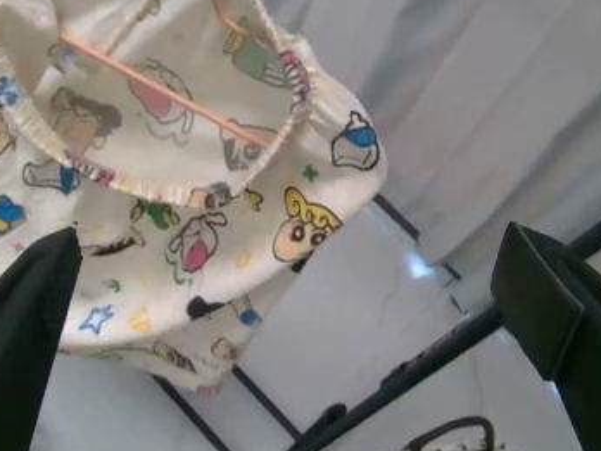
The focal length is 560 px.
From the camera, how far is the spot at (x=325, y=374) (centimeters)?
roughly 128.3 cm

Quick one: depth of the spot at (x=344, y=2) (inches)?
roughly 59.8 in

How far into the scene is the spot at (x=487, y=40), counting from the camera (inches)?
roughly 52.2 in

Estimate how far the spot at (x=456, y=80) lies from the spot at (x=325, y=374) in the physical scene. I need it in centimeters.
roughly 77.3 cm

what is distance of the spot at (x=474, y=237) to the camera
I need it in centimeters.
roughly 147.8 cm

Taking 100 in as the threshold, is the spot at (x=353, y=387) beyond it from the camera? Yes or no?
no

